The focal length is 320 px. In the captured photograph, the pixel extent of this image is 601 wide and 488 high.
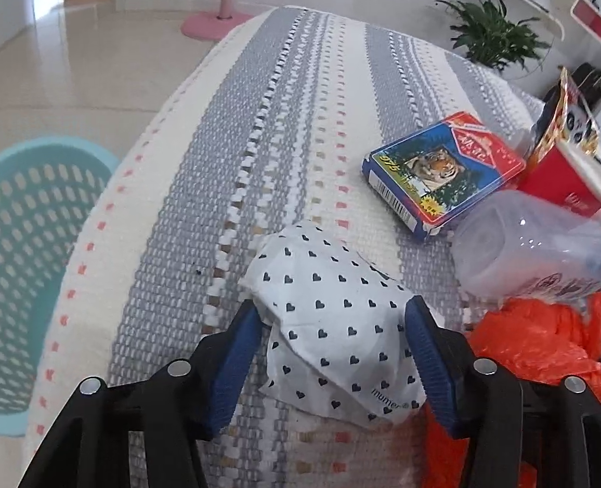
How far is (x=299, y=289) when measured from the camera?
113 millimetres

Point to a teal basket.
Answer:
(3, 278)

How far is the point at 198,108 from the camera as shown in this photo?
7.59 inches

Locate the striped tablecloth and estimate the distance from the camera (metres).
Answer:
(243, 153), 0.177 metres

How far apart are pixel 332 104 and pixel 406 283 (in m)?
0.148

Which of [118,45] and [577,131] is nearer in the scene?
[577,131]

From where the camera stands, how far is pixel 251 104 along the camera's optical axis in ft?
0.672

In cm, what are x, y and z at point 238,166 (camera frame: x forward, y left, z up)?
(17.1, 3.5, 4.2)

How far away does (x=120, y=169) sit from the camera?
0.163m

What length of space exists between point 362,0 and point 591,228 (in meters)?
1.589

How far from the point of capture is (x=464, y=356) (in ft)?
0.253

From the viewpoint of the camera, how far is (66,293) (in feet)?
0.384

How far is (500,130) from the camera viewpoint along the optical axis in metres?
0.278

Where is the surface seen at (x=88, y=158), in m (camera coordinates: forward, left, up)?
(0.246, 0.202, 0.076)

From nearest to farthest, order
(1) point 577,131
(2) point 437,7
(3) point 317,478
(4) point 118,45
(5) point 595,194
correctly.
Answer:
(3) point 317,478 < (5) point 595,194 < (1) point 577,131 < (4) point 118,45 < (2) point 437,7

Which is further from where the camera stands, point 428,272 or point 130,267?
point 428,272

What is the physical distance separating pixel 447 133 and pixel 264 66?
6.18 inches

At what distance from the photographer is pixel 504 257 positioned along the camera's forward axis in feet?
0.399

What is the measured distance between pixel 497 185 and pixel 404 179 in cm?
5.7
